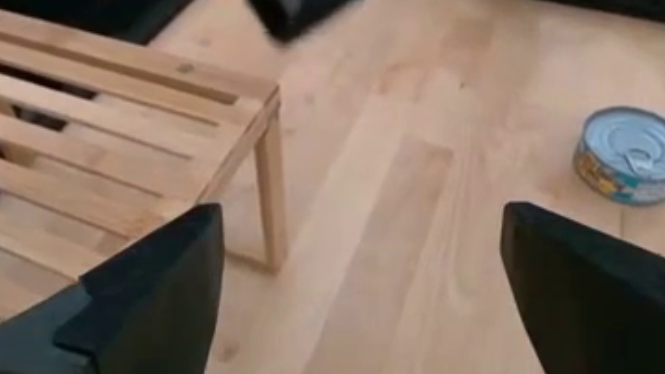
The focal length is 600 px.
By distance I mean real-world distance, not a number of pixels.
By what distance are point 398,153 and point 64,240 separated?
0.333 metres

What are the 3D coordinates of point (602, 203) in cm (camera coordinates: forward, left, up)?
(50.6, -22.1, -1.3)

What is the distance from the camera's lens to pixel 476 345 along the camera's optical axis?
421 millimetres

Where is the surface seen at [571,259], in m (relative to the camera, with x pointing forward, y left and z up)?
(0.086, -0.033, -0.010)

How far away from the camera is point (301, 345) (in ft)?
1.370

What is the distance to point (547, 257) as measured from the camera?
0.093m

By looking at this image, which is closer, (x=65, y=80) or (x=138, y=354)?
(x=138, y=354)

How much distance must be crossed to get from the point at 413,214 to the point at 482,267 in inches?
2.68

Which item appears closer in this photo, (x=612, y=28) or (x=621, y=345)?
(x=621, y=345)

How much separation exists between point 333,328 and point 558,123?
0.979 feet

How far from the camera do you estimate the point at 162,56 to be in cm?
35.6

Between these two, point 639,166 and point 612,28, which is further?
point 612,28

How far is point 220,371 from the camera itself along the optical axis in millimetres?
404

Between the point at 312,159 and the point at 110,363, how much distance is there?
47.2 cm

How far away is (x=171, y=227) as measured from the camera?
3.73 inches

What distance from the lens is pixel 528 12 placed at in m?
0.691

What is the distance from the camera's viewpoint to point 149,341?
73 mm

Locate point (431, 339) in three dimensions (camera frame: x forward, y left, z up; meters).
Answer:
(0.423, -0.067, -0.103)

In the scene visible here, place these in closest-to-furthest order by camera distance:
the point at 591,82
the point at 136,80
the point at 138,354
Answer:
the point at 138,354, the point at 136,80, the point at 591,82

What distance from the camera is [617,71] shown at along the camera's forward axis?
622mm

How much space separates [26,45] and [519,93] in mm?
443

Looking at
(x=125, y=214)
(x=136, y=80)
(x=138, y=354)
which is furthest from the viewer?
(x=136, y=80)
